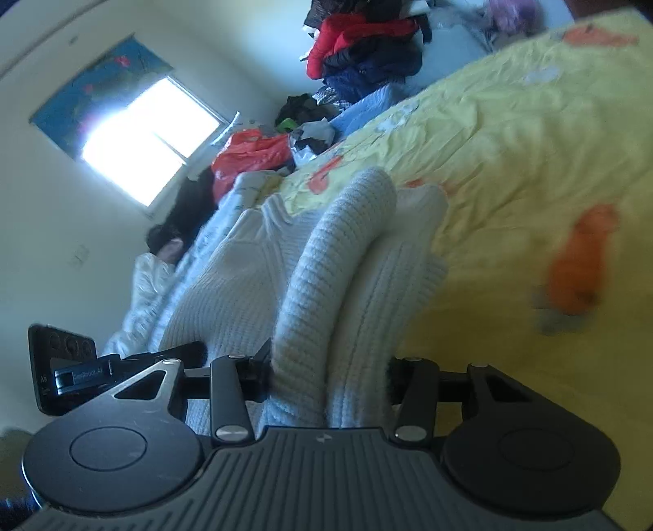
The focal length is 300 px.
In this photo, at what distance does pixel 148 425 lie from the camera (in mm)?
53

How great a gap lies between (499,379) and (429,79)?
5.483 ft

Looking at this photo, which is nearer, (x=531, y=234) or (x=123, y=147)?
(x=531, y=234)

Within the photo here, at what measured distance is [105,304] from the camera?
1.750 m

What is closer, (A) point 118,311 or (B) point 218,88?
(A) point 118,311

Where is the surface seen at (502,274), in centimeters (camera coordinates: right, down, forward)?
(11.9, 0.1, 17.7)

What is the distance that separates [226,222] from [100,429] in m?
0.734

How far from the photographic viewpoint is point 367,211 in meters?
0.112

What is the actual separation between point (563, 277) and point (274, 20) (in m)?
2.730

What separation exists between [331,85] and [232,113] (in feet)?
4.476

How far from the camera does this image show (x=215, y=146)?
209.6cm

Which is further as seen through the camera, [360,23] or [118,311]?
[118,311]

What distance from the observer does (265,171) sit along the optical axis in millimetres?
882

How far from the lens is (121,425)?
0.164 ft

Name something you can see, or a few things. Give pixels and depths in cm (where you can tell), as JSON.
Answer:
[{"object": "orange bag", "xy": [249, 153], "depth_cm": 100.8}, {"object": "bright window", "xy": [147, 135]}]

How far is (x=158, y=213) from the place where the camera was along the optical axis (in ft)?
6.694

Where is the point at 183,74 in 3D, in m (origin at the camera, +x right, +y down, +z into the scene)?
(-1.277, -1.824, 2.134)

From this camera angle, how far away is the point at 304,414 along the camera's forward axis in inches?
3.83
